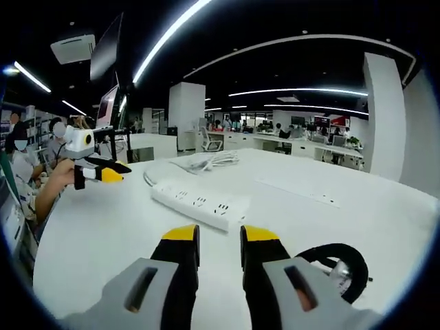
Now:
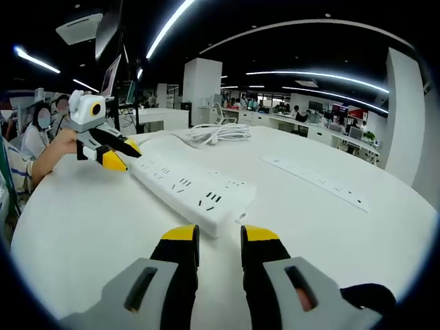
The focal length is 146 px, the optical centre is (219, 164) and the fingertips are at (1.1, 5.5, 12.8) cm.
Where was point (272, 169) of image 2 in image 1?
[261, 186]
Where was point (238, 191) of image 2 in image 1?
[238, 203]
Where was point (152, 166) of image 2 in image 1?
[170, 190]
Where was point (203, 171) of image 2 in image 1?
[205, 192]
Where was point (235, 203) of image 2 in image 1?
[233, 212]
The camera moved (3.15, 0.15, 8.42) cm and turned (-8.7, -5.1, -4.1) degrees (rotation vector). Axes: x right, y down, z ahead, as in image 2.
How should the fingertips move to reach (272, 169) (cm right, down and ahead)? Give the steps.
In image 1: (261, 186)
Lens distortion: small
With the camera's turn undone = (261, 186) rotated by (8.7, 5.1, 4.1) degrees = (274, 167)
Shift in x = 274 - 272 = 2 px, too small to triangulate
Depth by eye ≈ 30.3 cm
Right of the camera ≈ 11.5 cm
Down from the camera ≈ 1.1 cm
From the fingertips = (right, down, depth) - fingertips = (11.5, 1.1, 30.3) - (1.1, 5.5, 12.8) = (10.4, -4.4, 17.5) cm
Between the fingers? no
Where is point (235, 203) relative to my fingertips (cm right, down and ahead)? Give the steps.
In image 1: (233, 212)
Lens distortion: small
With the camera's turn undone = (233, 212) rotated by (8.7, 5.1, 4.1) degrees = (243, 190)
Shift in y = 190 - 203 = -13 px
Pixels from centre = 190 - 164 = 26 px
Depth = (focal length * move down - pixels from centre * move ahead) / shift = (146 * 0.15 - 26 * 8.42) / (-13) = (21.9 - 218.92) / (-13) = -197.02 / (-13) = 15.2 cm
Right of the camera = (x - centre x) * depth / focal length = (235 - 219) * 15.2 / 146 = 1.7 cm
Down from the camera = (y - centre y) * depth / focal length = (203 - 164) * 15.2 / 146 = 4.1 cm
From the fingertips = (right, down, depth) - fingertips = (1.7, 4.1, 15.2) - (1.1, 5.5, 12.8) = (0.6, -1.4, 2.4) cm
Between the fingers? no
